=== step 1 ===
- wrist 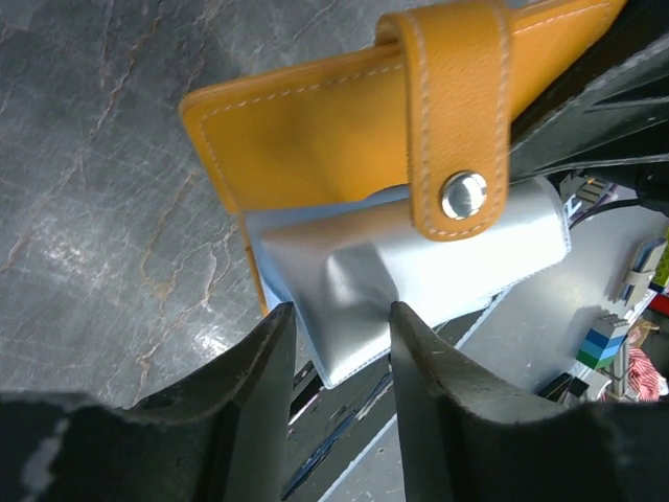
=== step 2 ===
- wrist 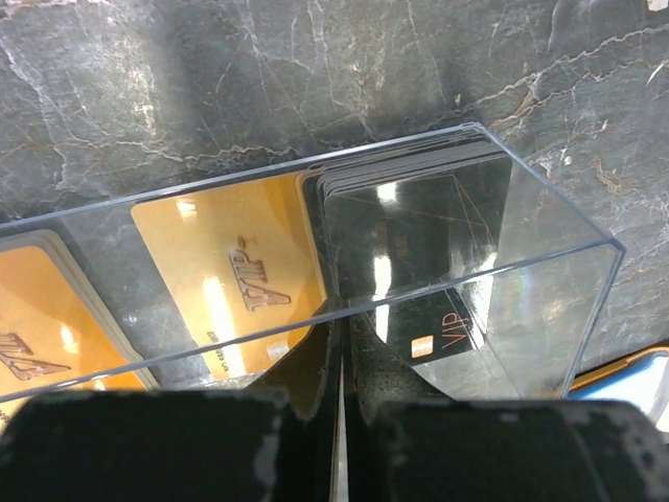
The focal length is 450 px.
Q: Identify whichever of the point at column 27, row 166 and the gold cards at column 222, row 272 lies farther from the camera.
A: That's the gold cards at column 222, row 272.
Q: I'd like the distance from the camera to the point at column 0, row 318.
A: That's 5.4 inches.
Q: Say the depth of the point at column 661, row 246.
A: 7.9 inches from the camera.
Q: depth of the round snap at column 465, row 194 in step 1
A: The camera is 3.5 inches from the round snap at column 465, row 194 in step 1.
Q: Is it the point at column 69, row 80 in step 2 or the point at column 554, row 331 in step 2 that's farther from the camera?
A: The farther one is the point at column 554, row 331 in step 2.
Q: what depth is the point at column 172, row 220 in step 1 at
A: 9.4 inches, roughly.
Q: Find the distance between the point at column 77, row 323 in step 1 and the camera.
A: 9.2 inches or so.
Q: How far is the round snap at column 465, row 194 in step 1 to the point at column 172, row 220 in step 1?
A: Straight line: 7.4 inches.
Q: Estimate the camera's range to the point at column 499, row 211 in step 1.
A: I'd estimate 3.7 inches.
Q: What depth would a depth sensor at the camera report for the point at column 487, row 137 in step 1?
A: The depth is 3.4 inches.
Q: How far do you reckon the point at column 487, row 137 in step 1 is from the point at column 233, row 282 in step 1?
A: approx 8.5 inches
